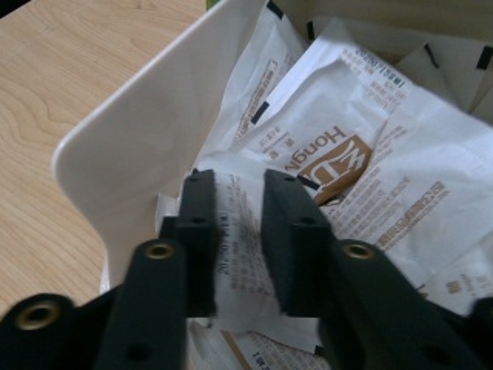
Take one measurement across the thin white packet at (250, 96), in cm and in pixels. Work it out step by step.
Real size: about 5.4 cm
Opposite edges: (225, 149), (288, 20)
Size in pixels = sqrt((288 - 225)^2 + (149 - 20)^2) = 144 px
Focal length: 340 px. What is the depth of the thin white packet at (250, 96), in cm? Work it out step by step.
Distance from the camera = focal length * real size / size in pixels = 340 * 5.4 / 144 = 12.8 cm
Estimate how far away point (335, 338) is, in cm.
6.9
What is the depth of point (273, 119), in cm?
12.1
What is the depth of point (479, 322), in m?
0.055
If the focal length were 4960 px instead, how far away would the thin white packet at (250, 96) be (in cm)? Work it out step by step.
Distance from the camera = focal length * real size / size in pixels = 4960 * 5.4 / 144 = 186.0 cm
